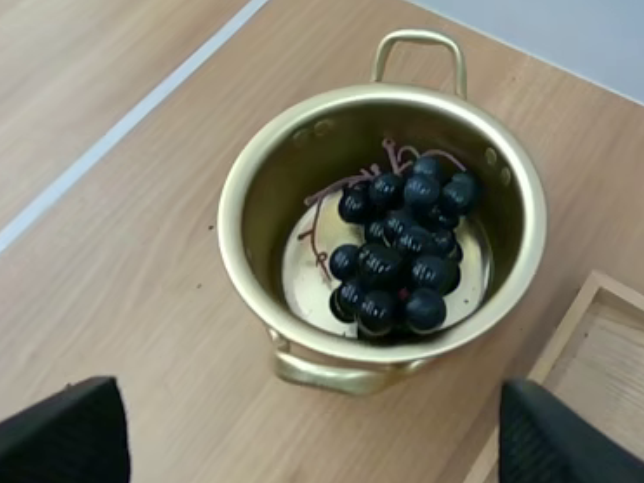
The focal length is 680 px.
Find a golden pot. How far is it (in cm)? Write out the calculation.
Location: (327, 136)
Edge pixels: (247, 303), (511, 136)
Span in the image = √((511 - 247)² + (303 - 136)²) = 312 px
Actual span ≈ 16.4 cm
Distance from the camera = focal length × actual span / span in the image = 680 × 16.4 / 312 = 35.7 cm
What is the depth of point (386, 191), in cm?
37.3
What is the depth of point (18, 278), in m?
0.407
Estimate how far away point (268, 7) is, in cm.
52.1
